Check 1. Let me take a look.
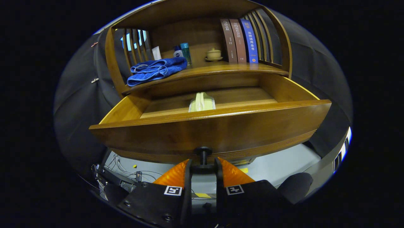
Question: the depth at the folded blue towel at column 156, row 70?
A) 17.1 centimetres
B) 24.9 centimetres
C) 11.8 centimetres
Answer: B

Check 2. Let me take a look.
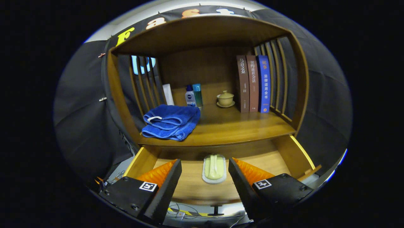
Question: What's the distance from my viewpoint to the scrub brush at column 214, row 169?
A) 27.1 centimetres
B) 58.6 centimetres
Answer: A

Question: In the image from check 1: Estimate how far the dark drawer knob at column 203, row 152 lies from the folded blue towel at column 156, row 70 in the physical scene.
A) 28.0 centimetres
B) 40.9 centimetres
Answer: A

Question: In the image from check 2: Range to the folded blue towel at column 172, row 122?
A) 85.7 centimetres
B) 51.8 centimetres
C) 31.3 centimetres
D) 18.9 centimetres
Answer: C

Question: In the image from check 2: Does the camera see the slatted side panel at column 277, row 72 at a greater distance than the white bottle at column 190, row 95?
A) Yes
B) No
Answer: B

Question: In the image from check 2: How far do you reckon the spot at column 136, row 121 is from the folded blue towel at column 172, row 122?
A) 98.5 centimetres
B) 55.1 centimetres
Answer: A

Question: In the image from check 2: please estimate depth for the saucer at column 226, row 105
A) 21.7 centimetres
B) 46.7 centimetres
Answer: B

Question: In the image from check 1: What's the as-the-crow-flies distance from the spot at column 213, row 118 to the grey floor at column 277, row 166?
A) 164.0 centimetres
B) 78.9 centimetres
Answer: B

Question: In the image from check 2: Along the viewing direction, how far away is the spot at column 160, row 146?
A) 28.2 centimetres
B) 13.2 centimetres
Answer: A

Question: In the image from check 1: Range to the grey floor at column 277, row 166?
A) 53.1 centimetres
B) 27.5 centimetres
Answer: A

